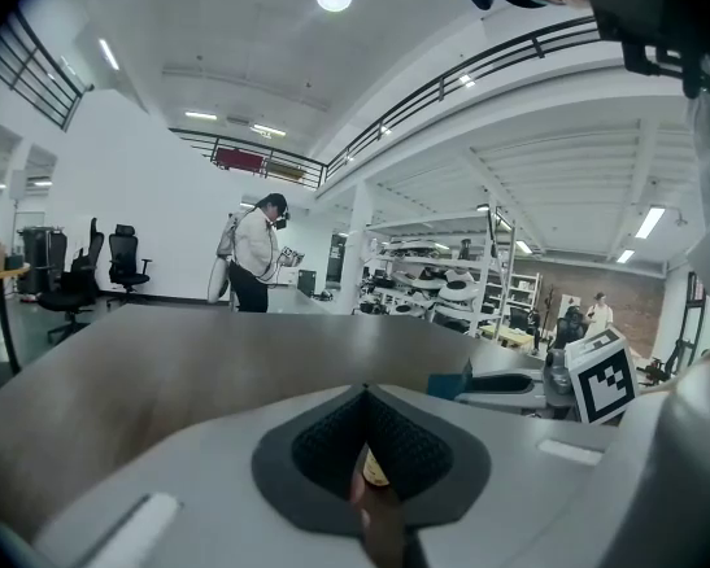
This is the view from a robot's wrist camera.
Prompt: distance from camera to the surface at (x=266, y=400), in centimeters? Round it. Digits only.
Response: 24

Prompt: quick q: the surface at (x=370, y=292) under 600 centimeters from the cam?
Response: Yes.

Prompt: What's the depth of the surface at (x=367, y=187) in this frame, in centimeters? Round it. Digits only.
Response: 291

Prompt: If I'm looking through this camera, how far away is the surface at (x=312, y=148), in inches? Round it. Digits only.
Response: 262

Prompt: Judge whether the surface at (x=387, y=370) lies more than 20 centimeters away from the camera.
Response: Yes.

